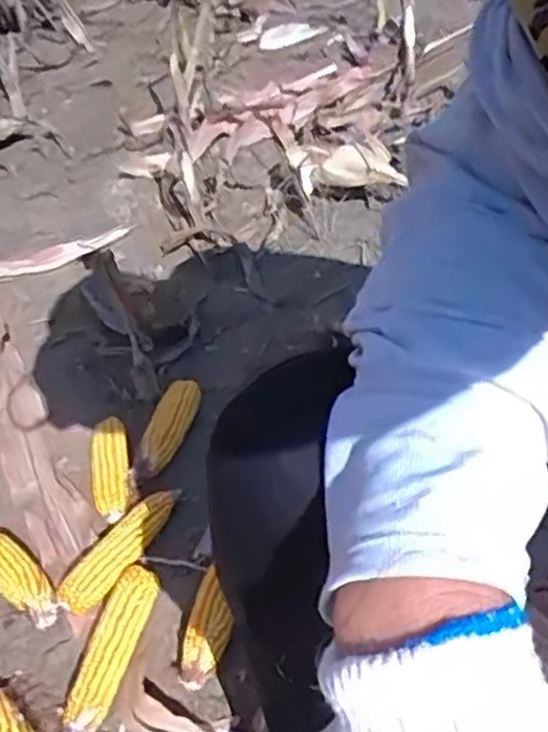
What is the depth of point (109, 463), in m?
0.923
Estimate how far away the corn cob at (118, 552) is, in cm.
85.2
